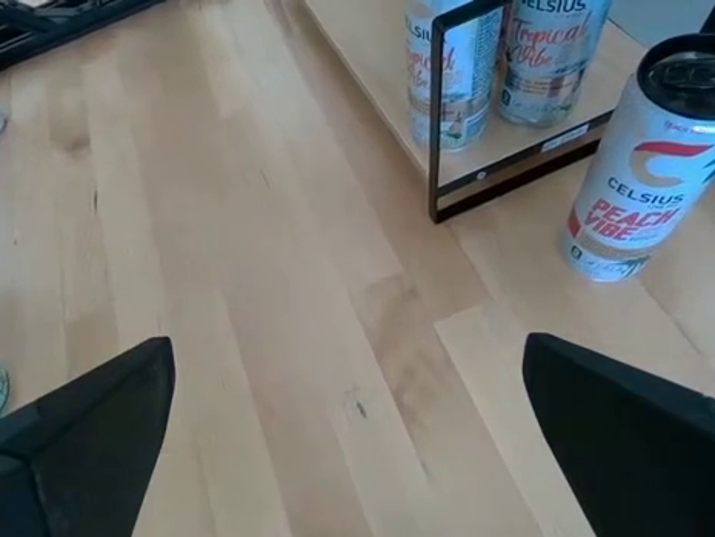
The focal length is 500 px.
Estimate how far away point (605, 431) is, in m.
0.08
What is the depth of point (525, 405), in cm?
32.3
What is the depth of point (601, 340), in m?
0.33
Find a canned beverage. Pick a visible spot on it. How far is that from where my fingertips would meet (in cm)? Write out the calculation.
Where the fingertips would meet: pixel (349, 362), depth ≈ 10.9 cm
Canned beverage: pixel (703, 86), depth ≈ 22.5 cm
Forward = object depth − fingertip depth = 22.5 − 10.9 = 11.6 cm
Right of the fingertips ≈ 17.2 cm
Down from the fingertips ≈ -10.4 cm
Distance = √(forward² + right² + down²) = √(11.6² + 17.2² + (-10.4)²) = 23.2 cm
